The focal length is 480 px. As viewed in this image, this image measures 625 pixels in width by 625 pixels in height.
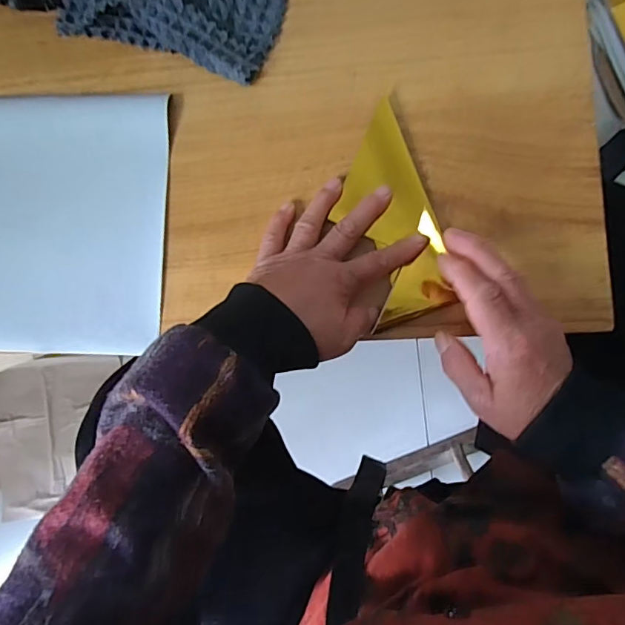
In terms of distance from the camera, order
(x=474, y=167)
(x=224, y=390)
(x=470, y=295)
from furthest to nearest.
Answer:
(x=474, y=167), (x=470, y=295), (x=224, y=390)

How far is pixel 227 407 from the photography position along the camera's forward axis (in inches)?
10.18

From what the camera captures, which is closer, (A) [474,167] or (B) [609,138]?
(A) [474,167]

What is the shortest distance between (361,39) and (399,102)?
0.06 meters

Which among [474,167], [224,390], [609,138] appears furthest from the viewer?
[609,138]

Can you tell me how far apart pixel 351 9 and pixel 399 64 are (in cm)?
6.2

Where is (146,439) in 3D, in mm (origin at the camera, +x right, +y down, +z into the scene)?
(-87, 66, 255)

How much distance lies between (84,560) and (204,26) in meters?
0.38

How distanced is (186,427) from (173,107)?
0.889ft

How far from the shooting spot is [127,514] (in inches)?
9.41

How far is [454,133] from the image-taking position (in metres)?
0.36

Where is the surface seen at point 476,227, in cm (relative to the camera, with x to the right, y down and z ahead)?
(12.5, -6.5, 35.4)

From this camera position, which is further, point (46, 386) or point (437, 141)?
point (46, 386)

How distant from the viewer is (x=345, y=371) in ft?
2.67

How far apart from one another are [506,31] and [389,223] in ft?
0.57

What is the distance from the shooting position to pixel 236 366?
0.26m

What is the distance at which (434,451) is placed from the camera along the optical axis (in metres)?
0.77

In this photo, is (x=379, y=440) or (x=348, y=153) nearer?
(x=348, y=153)

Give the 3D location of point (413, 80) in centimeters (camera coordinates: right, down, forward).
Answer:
(8.0, -18.2, 36.3)

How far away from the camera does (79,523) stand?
0.784ft

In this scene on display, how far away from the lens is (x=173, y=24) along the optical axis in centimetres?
37.7

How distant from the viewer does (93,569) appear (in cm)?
23.1

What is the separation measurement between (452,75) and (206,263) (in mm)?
242
